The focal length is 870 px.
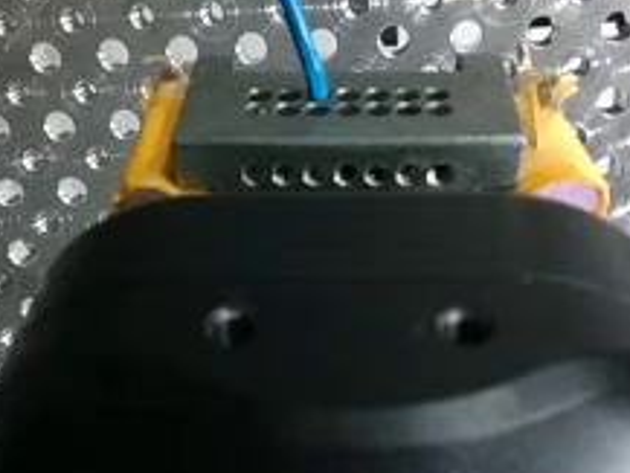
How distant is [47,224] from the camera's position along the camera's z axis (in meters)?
0.28

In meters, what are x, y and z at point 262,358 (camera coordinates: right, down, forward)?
(-0.004, 0.010, 0.074)

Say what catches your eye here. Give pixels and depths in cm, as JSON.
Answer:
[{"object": "dark grey connector", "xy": [341, 155], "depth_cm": 11.8}]

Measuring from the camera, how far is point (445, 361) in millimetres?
73

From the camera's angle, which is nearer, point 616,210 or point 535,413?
point 535,413

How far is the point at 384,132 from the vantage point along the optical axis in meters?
0.12

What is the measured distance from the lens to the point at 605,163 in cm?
25.6

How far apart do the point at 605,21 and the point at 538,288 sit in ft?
0.61

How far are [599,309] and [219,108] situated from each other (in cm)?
6.5

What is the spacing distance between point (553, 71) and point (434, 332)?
7.44 inches

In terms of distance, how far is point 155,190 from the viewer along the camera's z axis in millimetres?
117

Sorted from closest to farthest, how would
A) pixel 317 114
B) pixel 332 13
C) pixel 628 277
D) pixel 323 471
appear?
pixel 323 471 < pixel 628 277 < pixel 317 114 < pixel 332 13

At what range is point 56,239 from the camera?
281 millimetres

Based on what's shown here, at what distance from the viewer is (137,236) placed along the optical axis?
90 mm

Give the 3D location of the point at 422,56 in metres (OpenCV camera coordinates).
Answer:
(0.031, -0.051, 0.250)

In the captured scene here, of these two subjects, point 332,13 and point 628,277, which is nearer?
point 628,277

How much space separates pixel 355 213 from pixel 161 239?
2.0 centimetres

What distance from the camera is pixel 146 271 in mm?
85
